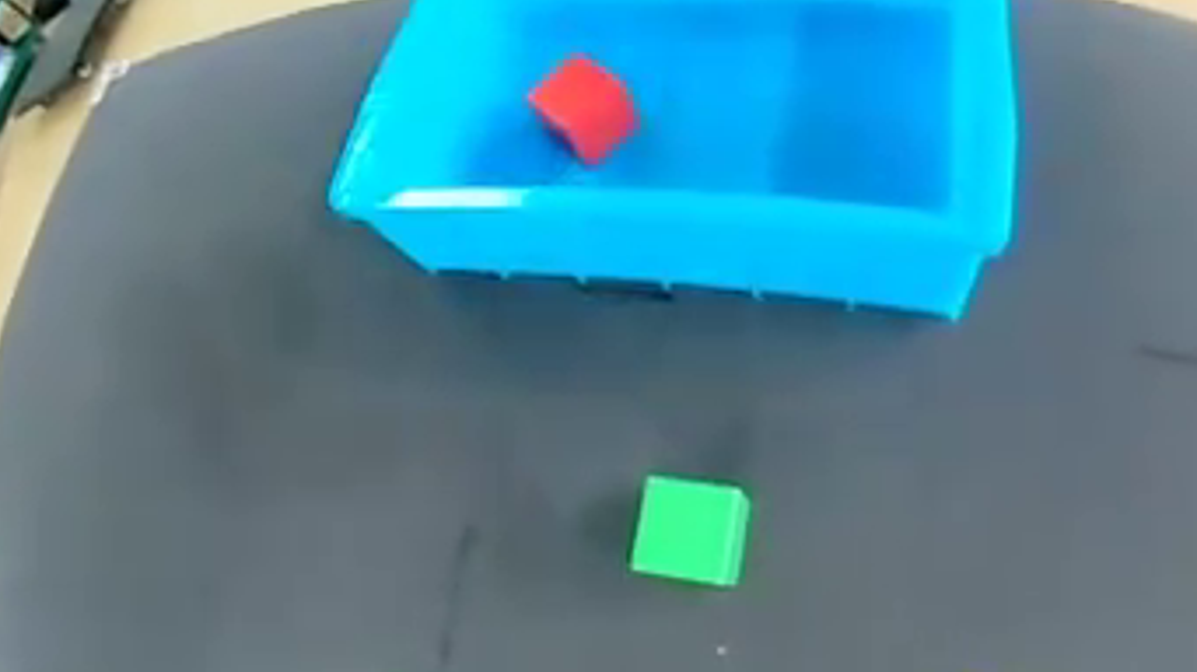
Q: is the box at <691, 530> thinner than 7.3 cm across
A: Yes
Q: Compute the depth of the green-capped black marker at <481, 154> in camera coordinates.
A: I can't answer that: there isn't a green-capped black marker in the photo.
